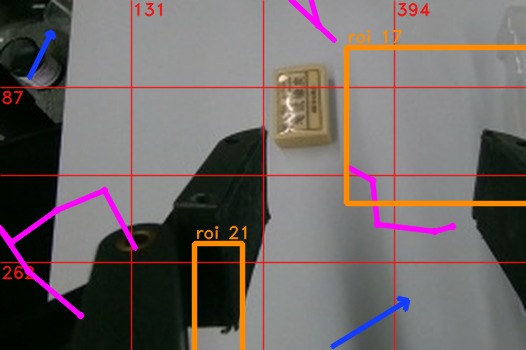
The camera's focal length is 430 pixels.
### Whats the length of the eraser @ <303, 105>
I'd say 3.4 centimetres.

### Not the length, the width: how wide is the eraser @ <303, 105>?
About 2.3 centimetres.

